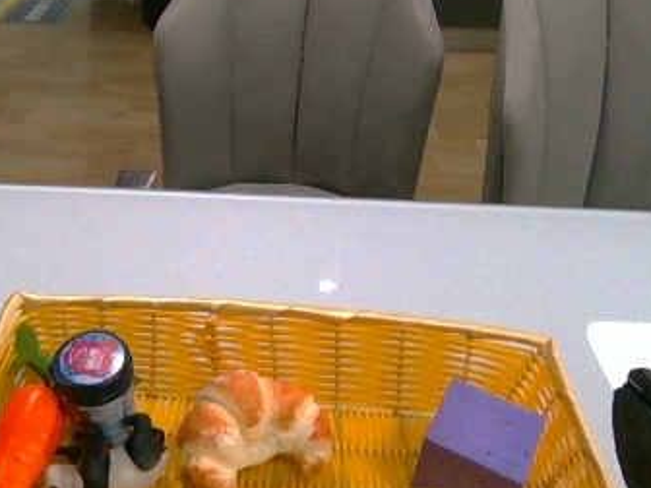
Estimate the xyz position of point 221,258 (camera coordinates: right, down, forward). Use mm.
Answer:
(-99, 14, 730)

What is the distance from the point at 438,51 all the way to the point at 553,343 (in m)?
0.57

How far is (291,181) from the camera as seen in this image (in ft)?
3.82

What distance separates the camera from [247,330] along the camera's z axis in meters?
0.54

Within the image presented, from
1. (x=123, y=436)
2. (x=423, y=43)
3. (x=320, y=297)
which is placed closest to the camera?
(x=123, y=436)

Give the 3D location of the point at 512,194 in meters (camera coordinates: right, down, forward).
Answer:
(0.242, -0.065, 1.052)

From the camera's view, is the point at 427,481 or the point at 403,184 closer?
the point at 427,481

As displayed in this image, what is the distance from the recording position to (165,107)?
1.06 meters

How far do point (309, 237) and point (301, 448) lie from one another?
31.8 centimetres

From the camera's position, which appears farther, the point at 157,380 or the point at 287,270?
the point at 287,270

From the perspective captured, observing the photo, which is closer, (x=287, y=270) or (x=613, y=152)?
(x=287, y=270)

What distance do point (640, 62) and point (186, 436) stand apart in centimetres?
83.0

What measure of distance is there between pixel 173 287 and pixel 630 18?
71.1 centimetres

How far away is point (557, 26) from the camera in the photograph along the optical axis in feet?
3.35

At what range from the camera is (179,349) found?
0.53 m

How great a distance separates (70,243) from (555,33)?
2.189 ft

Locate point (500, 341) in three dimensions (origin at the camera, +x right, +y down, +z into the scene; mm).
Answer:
(118, 67, 550)

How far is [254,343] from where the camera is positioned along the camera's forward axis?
0.54m

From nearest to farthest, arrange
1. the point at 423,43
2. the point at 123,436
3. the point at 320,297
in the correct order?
1. the point at 123,436
2. the point at 320,297
3. the point at 423,43

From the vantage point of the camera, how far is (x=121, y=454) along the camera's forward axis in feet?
1.48

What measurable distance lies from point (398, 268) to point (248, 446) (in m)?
0.30

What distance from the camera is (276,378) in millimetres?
544

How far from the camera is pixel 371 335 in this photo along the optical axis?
0.54 metres
